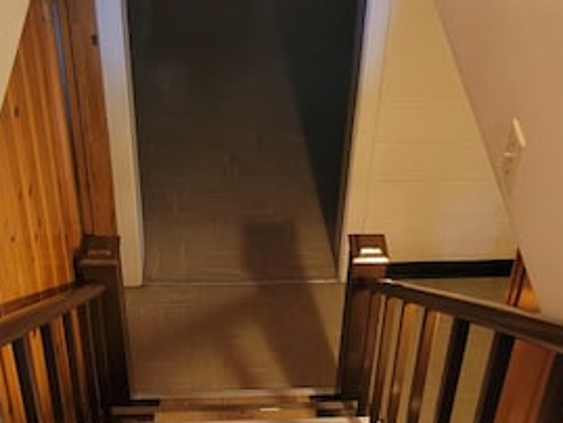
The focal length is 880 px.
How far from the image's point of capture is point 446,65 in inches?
153

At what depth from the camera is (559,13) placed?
1.59m

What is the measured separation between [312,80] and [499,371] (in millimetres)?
4711

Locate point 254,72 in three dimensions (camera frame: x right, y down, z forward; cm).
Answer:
(-20, -101, 637)

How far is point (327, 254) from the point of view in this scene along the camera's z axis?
477 centimetres

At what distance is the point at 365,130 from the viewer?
406 centimetres

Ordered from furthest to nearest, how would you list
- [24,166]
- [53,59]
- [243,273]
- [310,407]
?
[243,273], [310,407], [53,59], [24,166]

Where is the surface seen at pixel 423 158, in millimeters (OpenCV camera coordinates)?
(678, -255, 4180)

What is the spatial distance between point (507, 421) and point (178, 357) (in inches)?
86.0

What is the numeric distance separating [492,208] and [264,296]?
4.09ft

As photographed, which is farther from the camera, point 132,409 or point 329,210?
point 329,210

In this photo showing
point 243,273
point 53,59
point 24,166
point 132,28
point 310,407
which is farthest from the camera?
point 132,28

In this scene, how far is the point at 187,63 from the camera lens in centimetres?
645

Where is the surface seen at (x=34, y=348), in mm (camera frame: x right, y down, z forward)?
(-828, 459, 2971)

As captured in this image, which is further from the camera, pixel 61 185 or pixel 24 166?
pixel 61 185

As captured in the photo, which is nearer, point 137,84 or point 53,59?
point 53,59

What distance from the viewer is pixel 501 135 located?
1.96 meters

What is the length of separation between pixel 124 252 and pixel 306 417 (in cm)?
140

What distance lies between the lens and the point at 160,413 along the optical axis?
3.65m

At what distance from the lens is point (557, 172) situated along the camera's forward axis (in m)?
1.60

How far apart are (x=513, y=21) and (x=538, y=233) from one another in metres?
0.47

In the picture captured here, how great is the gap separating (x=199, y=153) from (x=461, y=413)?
236 centimetres

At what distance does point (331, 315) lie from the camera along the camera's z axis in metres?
4.51
